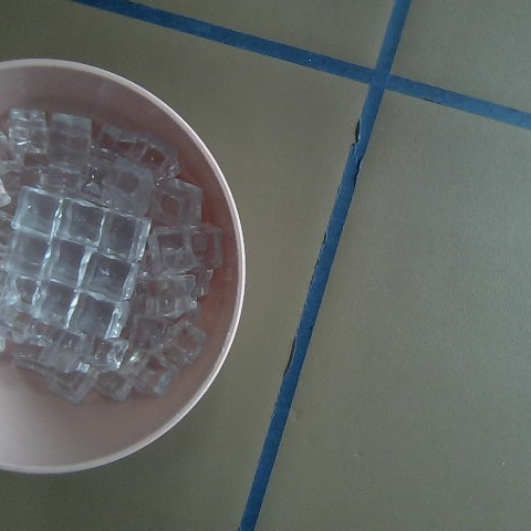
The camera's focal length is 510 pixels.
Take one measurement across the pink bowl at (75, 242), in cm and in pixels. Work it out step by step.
Physical size ~ 19.9 cm
Endpoints: (75, 63), (75, 469)
Size in pixels = 469 - 63 = 406 px
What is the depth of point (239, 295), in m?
0.253
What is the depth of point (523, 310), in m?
0.335
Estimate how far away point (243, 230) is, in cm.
33.9
